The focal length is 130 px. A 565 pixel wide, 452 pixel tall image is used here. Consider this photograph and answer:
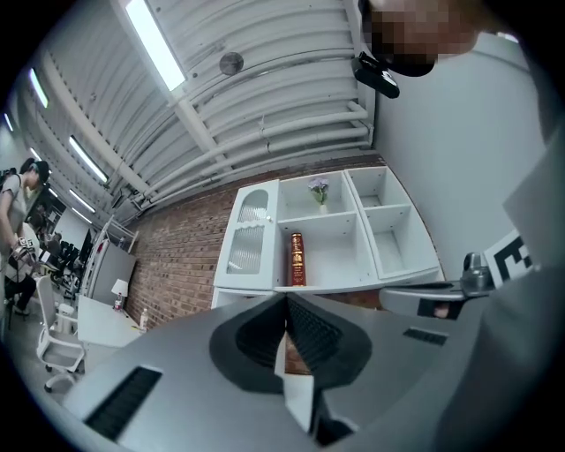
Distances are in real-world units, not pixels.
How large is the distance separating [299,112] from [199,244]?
69.74 inches

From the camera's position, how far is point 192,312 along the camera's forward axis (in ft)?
2.743

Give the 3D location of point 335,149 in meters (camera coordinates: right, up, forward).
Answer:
(0.548, 0.794, 1.227)

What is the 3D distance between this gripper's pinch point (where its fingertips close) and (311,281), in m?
0.652

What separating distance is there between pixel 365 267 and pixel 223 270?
2.110 feet

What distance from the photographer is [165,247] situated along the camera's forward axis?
137.8cm

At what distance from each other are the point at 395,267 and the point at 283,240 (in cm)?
63.3

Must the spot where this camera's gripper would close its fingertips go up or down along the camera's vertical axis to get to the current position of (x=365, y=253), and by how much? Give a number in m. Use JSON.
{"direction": "down", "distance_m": 0.065}

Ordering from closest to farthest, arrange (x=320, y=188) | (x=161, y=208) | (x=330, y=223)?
(x=330, y=223)
(x=320, y=188)
(x=161, y=208)

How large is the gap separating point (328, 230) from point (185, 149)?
217.5 centimetres

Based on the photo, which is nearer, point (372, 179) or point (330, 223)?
point (330, 223)

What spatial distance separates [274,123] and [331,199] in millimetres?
1174

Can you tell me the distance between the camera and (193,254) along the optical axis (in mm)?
1154

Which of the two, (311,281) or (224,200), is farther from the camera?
(224,200)

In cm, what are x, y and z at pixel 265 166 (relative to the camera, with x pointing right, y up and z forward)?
(-20.9, 68.9, 146.3)

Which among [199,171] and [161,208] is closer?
[199,171]

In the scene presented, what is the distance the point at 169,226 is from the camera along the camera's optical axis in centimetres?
160.4

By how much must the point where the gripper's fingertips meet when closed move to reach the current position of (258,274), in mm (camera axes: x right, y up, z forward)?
(-112, -152, 418)

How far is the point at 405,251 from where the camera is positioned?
0.556 metres

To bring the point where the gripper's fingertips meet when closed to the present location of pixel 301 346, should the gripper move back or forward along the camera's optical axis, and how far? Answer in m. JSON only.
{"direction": "back", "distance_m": 0.029}

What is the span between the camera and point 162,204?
205.9 centimetres

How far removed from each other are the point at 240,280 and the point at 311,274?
1.256ft

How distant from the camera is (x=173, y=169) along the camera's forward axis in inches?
69.81

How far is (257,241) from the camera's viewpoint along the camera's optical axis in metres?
0.623

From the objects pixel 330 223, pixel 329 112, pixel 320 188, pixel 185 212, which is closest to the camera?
pixel 330 223

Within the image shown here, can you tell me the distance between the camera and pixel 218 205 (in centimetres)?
143.4

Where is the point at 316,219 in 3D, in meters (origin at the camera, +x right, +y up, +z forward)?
(0.158, 0.030, 0.623)
